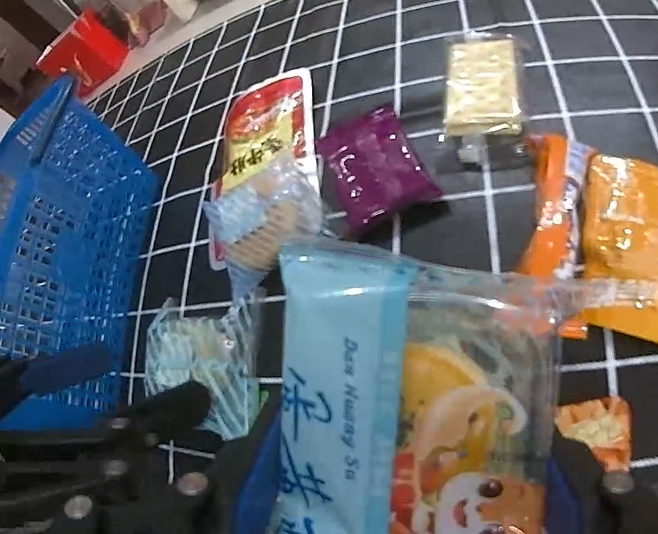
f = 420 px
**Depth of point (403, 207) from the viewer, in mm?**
Roughly 220 mm.

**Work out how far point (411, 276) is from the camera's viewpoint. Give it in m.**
Around 0.099 m.

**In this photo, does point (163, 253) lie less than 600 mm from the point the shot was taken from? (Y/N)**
Y

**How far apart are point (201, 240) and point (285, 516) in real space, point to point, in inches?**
Roughly 9.1 in in a straight line.

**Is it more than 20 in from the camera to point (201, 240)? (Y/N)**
N

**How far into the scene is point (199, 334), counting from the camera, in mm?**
I'd say 218 mm.

